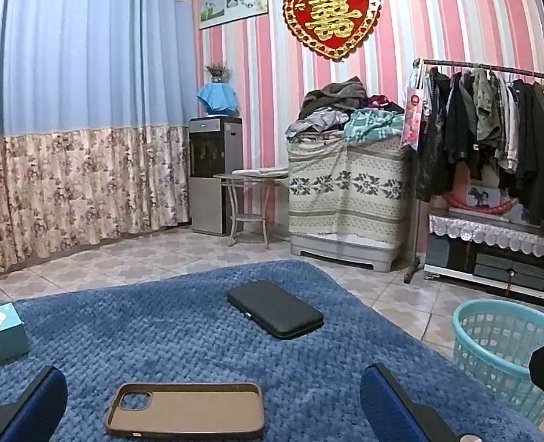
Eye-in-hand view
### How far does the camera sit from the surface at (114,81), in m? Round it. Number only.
2.6

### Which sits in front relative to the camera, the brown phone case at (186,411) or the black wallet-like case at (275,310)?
brown phone case

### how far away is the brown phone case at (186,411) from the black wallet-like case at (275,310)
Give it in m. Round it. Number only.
0.2

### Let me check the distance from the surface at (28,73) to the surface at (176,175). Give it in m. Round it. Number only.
1.6

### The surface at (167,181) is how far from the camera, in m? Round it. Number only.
3.1

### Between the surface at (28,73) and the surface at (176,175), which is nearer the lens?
surface at (28,73)

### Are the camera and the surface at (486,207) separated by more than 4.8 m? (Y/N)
N.

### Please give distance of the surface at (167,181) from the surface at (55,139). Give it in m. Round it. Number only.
1.1

